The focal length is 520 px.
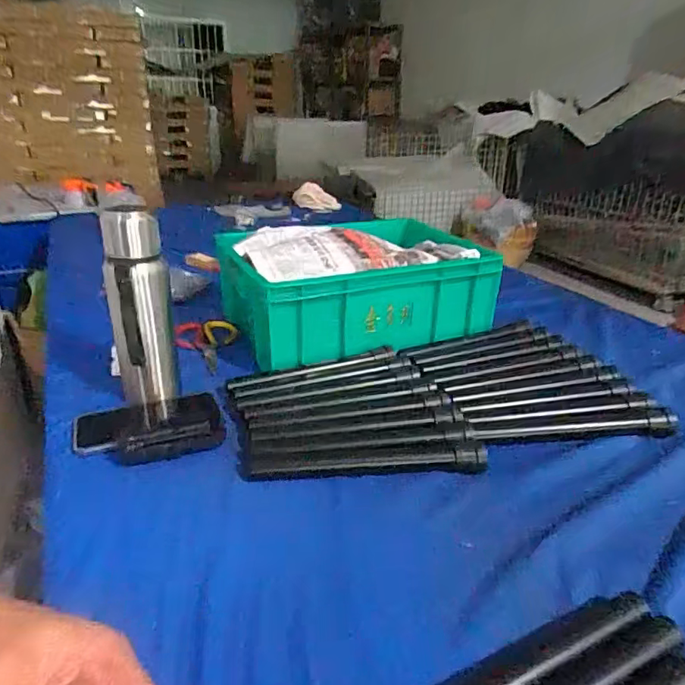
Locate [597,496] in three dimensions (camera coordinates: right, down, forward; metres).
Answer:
(0.254, 0.154, 0.519)

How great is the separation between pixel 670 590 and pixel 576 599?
0.248 feet

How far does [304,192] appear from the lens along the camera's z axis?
1.758 m

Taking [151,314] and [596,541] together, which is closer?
[596,541]

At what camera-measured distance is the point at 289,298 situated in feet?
2.271

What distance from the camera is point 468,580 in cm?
43.5

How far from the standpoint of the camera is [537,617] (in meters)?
0.399

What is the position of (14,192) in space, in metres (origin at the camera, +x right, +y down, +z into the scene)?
(-1.210, -0.554, 1.920)

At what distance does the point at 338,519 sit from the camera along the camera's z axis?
1.669 ft

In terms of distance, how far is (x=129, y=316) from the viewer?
2.062 ft

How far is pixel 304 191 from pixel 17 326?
94.4 cm

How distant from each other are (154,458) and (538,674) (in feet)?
1.353

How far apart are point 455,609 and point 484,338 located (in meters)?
0.465

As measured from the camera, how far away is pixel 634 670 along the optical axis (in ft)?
1.139

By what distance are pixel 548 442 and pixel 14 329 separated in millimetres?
1311

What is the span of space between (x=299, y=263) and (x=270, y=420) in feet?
0.759

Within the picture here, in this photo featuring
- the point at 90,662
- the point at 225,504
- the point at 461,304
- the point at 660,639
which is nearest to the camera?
the point at 90,662

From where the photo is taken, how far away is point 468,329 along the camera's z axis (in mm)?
843

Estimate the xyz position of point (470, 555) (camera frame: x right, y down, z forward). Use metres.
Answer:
(0.112, 0.187, 0.458)

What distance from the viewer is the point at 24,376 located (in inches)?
52.40

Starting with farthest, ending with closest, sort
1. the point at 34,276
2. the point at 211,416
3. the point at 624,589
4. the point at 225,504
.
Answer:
the point at 34,276
the point at 211,416
the point at 225,504
the point at 624,589

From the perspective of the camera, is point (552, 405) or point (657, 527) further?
point (552, 405)

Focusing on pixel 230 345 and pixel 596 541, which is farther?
pixel 230 345
